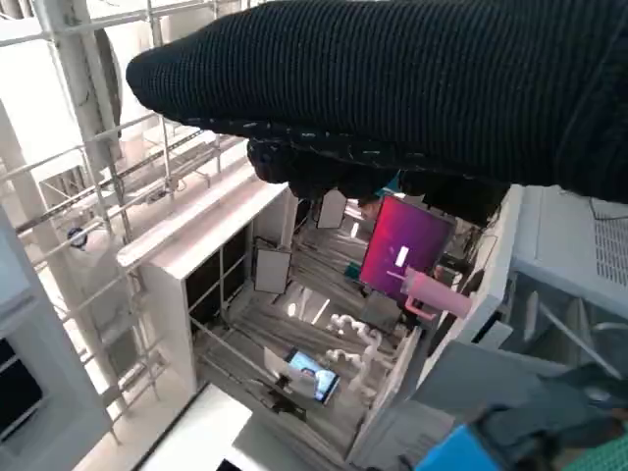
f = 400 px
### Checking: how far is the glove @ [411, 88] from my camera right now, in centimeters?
About 6.1 cm from the camera.

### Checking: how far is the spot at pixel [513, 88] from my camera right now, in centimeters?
About 5.5 cm from the camera.

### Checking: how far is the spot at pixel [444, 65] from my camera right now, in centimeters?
About 5.8 cm from the camera.

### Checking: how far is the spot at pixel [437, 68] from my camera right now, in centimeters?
About 5.9 cm from the camera.

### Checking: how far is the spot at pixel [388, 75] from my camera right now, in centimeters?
About 6.1 cm from the camera.

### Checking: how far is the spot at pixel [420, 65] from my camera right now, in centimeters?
About 5.9 cm from the camera.

